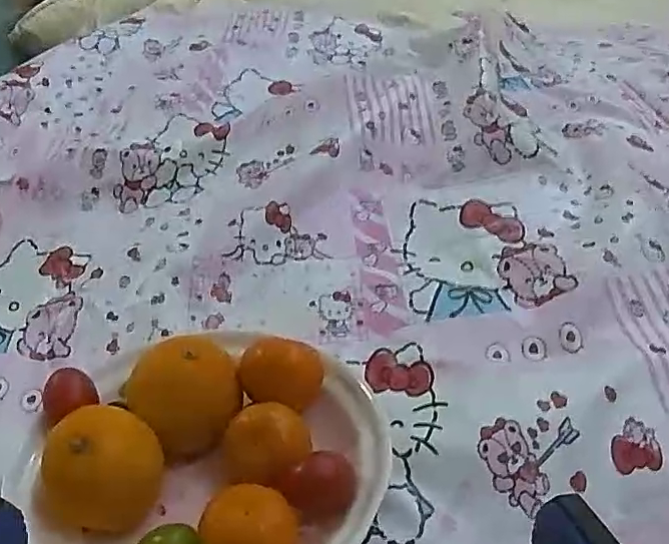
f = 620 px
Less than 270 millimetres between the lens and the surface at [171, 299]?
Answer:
No
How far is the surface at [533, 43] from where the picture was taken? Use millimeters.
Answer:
Approximately 749 millimetres
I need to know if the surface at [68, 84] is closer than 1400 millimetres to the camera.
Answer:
Yes
